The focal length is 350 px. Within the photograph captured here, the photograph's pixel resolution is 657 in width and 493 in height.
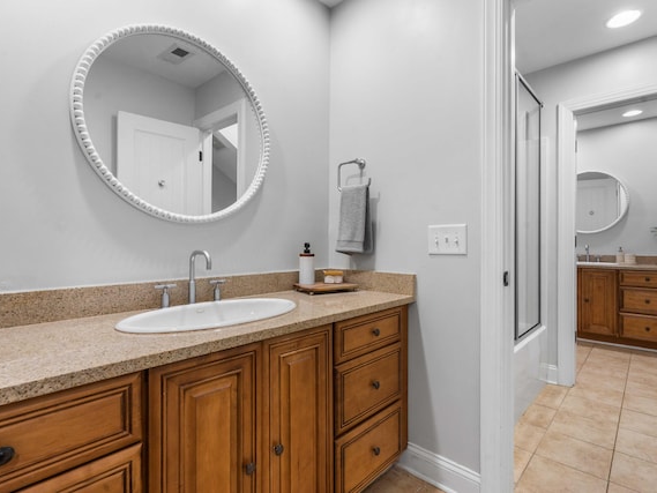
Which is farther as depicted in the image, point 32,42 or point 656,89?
point 656,89

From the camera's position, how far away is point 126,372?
78 cm

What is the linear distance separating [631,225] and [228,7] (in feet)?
14.7

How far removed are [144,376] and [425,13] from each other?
1.83 meters

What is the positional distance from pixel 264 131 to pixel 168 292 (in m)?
0.87

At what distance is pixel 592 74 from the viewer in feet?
8.55

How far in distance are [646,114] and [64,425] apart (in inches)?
201

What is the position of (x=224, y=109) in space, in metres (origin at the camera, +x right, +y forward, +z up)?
(-0.46, 1.60, 0.61)

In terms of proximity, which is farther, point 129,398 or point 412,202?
point 412,202

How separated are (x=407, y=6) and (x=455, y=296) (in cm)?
140

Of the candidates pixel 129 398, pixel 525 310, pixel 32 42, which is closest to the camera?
pixel 129 398

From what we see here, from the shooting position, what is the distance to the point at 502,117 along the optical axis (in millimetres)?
1404

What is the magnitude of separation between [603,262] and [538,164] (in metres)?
2.20

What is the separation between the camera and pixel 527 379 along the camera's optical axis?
7.20ft

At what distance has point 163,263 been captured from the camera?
1.42 m

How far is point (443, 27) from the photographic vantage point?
5.16ft

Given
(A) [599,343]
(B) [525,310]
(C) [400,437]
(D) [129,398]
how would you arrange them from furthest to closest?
(A) [599,343], (B) [525,310], (C) [400,437], (D) [129,398]

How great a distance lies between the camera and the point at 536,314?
258cm

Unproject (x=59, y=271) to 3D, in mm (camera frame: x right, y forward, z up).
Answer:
(-868, 1184, -82)

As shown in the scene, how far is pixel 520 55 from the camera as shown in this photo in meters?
2.68

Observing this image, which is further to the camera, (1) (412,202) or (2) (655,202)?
(2) (655,202)

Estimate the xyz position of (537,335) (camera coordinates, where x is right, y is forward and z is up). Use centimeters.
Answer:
(147, 242, -62)

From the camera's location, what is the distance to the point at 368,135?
73.1 inches
